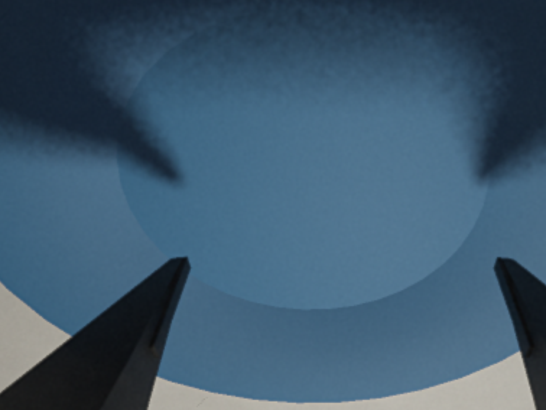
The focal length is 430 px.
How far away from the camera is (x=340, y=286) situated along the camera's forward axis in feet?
0.51

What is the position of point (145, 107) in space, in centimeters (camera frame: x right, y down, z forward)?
(-3.2, -2.6, 11.7)

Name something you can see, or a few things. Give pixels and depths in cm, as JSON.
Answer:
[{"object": "plate", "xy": [291, 85], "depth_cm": 10.7}]

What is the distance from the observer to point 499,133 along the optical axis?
0.11 meters

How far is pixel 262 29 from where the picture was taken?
3.90 inches

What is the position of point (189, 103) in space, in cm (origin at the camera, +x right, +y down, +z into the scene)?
(-2.1, -2.7, 11.5)

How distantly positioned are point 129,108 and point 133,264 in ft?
0.18

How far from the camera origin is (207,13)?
0.320ft

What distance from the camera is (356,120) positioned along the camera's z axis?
111mm

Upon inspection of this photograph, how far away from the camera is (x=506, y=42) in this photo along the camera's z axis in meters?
0.09

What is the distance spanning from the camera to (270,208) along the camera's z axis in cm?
13.4

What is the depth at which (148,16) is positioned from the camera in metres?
0.10
